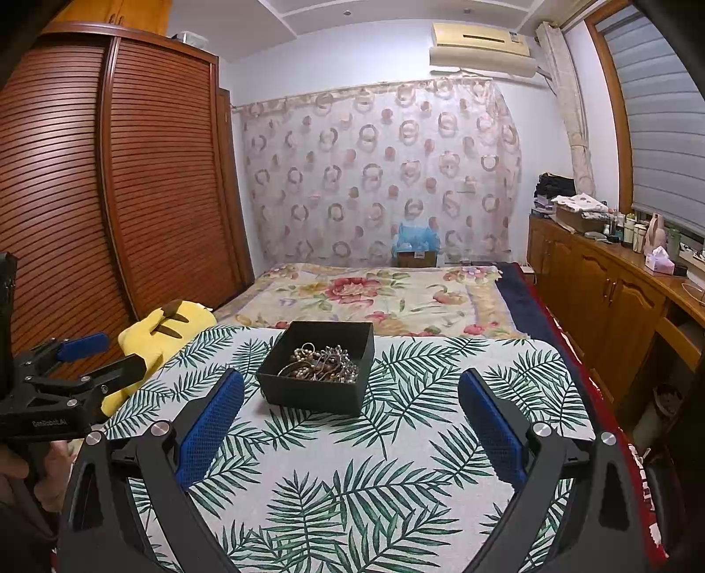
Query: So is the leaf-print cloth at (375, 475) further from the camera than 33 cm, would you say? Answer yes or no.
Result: No
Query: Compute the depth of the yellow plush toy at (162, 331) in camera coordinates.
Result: Roughly 67.7 cm
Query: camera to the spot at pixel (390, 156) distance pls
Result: Roughly 191.0 cm
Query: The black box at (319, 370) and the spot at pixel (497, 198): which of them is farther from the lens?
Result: The spot at pixel (497, 198)
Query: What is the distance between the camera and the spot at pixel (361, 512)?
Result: Roughly 19.4 cm
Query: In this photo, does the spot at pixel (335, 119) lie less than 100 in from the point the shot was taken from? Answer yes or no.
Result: Yes
